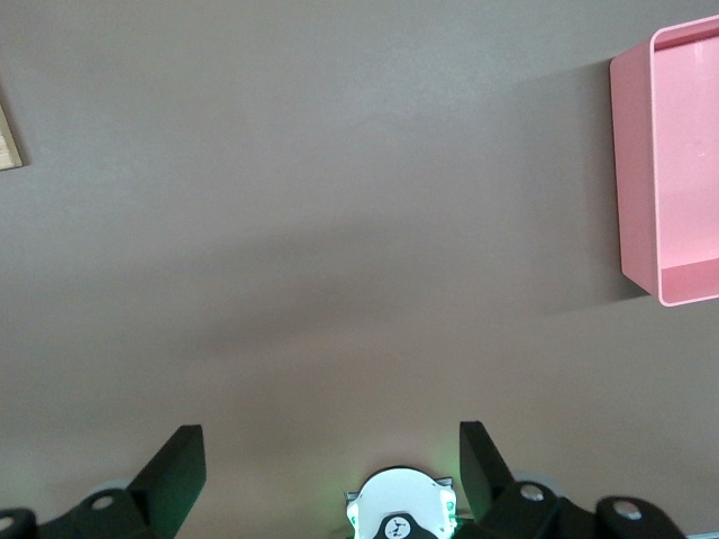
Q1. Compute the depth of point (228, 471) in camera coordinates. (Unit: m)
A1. Looks like 0.743 meters.

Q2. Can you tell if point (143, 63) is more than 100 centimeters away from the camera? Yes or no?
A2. no

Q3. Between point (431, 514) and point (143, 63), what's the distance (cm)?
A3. Around 77.1 centimeters.

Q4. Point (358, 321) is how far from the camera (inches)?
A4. Close to 26.0 inches.

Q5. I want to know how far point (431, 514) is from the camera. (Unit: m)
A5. It's about 0.670 meters away.

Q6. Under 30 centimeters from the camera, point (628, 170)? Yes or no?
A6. no

